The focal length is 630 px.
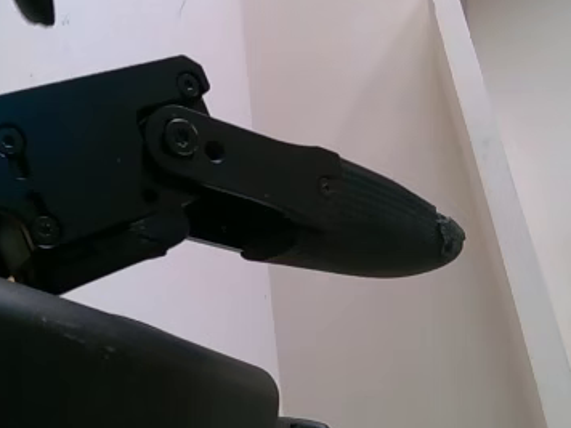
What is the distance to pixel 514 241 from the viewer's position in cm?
42.9

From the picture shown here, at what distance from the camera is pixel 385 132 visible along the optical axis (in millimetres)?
704

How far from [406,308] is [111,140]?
0.547 m

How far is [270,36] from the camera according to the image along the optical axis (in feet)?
2.701

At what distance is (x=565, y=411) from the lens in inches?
14.48

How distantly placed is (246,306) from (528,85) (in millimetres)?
339

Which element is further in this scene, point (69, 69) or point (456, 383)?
point (456, 383)

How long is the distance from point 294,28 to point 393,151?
0.227m

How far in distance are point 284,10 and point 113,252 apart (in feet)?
2.566

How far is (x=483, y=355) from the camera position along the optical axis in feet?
1.822

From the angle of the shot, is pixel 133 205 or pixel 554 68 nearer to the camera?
pixel 133 205

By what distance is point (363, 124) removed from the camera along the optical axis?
0.722 m

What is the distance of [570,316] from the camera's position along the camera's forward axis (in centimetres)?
53.5

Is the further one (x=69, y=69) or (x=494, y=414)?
(x=494, y=414)

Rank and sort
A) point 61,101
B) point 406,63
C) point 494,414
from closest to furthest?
point 61,101 < point 494,414 < point 406,63

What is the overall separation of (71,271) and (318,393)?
1.880 feet

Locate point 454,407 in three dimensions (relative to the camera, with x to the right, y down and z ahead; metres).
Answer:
(0.145, 0.168, 0.557)

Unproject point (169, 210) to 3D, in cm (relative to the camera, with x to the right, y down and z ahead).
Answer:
(-1.7, 0.0, 9.0)

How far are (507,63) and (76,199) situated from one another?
1.984 ft

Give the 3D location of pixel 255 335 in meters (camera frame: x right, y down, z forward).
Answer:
(-0.031, 0.123, 0.638)

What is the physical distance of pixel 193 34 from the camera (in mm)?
644

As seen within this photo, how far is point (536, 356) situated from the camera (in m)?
0.389

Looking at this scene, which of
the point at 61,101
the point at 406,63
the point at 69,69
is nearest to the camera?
the point at 61,101
